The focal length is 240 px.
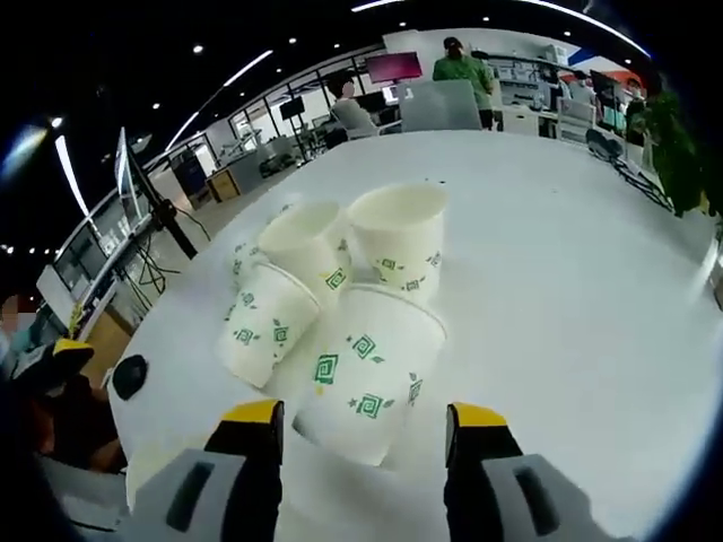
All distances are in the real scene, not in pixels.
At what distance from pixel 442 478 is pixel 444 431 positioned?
3.1 cm

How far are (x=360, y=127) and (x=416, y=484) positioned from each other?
2.286 meters

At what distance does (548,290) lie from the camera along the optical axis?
0.166 m

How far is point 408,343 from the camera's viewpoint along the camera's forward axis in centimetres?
10.9

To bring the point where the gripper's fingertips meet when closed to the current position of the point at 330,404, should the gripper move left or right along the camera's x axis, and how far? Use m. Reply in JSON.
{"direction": "left", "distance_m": 0.026}

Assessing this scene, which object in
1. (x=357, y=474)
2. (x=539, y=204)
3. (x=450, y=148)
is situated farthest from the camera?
(x=450, y=148)

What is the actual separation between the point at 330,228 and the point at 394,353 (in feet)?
0.316

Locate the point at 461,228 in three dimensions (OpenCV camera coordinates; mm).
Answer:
(116, -72, 258)

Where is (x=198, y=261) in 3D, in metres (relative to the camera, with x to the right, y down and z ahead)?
(-0.361, -0.062, 0.430)

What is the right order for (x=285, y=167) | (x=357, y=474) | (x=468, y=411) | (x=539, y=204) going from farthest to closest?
(x=285, y=167)
(x=539, y=204)
(x=357, y=474)
(x=468, y=411)

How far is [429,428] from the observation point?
0.126 metres

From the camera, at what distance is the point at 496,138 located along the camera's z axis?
0.566 m

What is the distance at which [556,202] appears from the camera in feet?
0.829

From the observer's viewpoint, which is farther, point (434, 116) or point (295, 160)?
point (295, 160)

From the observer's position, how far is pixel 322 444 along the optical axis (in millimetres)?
90

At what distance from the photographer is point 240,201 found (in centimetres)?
367.9

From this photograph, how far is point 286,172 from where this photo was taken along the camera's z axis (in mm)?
4188

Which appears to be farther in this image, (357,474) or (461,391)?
(461,391)

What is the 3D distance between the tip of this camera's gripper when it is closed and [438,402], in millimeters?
43

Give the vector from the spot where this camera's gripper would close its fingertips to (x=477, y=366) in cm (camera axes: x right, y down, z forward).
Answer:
(6.8, -0.2, 1.8)

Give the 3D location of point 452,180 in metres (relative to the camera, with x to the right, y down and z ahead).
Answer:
(0.156, -0.191, 0.363)

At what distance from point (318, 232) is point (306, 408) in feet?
0.368

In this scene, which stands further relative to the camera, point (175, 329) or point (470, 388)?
point (175, 329)

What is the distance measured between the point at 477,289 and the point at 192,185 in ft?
20.286

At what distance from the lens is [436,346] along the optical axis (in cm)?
12.0

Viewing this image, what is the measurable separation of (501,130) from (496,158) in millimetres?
2212

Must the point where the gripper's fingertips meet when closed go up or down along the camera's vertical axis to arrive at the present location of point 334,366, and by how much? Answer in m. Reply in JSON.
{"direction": "up", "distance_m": 0.019}
